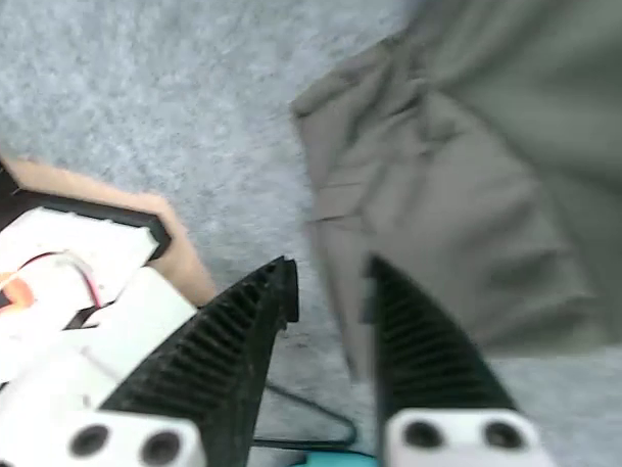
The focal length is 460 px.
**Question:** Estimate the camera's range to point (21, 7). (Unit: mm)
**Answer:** I'd say 149 millimetres.

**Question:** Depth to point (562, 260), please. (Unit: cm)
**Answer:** 17.6 centimetres, roughly.

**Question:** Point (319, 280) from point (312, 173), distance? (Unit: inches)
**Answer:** That's roughly 2.0 inches.

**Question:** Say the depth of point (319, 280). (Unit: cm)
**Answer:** Roughly 19.7 centimetres.

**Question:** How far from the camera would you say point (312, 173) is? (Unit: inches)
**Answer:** Around 6.7 inches.

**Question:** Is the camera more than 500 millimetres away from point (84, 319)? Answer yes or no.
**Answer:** no

